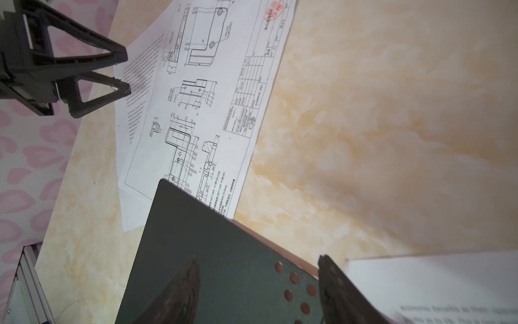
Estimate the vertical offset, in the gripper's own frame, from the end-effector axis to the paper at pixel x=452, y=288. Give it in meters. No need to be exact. 0.03 m down
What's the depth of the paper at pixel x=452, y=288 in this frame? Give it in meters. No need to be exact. Approximately 0.11 m
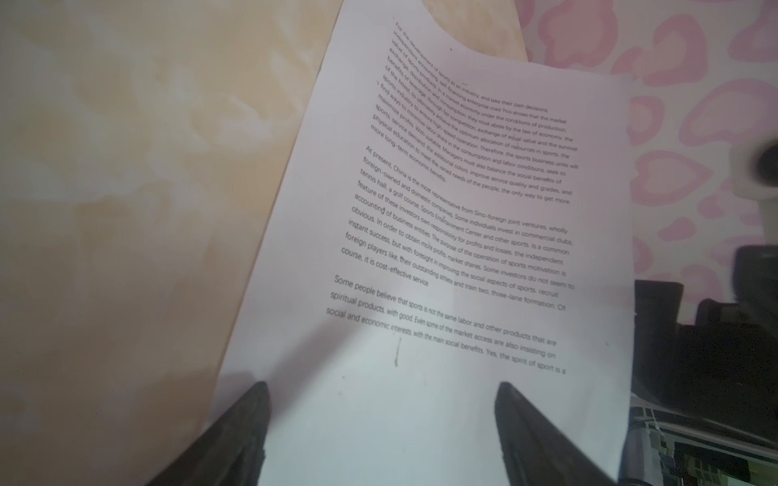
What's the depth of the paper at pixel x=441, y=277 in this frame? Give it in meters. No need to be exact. Approximately 0.16 m
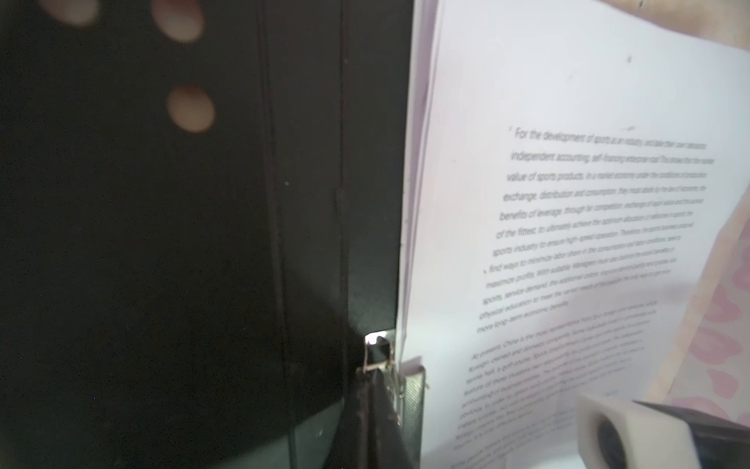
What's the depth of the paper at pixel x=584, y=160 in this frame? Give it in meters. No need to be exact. Approximately 0.11 m
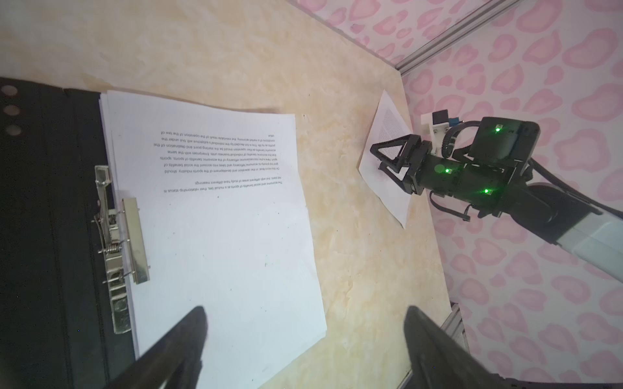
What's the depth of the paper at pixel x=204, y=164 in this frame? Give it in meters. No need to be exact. Approximately 0.26 m
